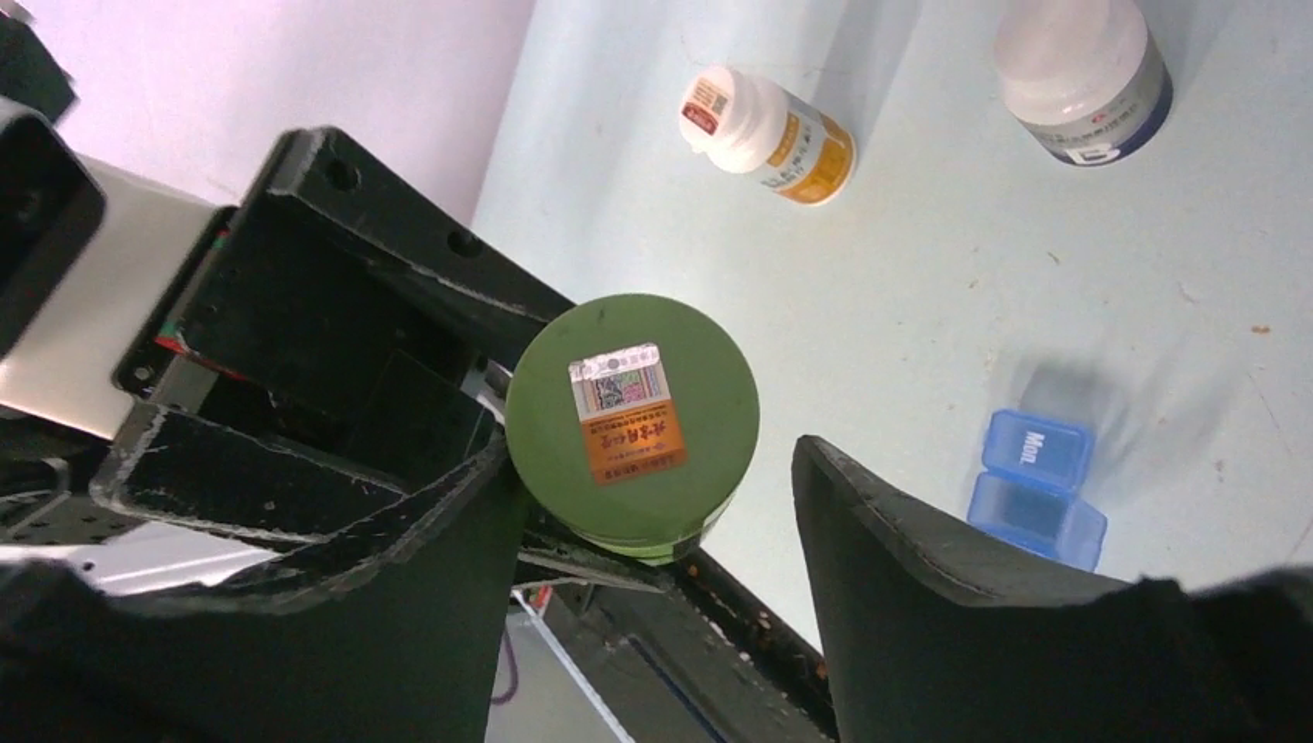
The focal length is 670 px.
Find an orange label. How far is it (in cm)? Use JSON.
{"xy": [630, 437], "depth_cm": 12.5}
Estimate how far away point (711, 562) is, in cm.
45.3
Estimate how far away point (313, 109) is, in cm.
61.4
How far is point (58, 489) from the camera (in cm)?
21.7
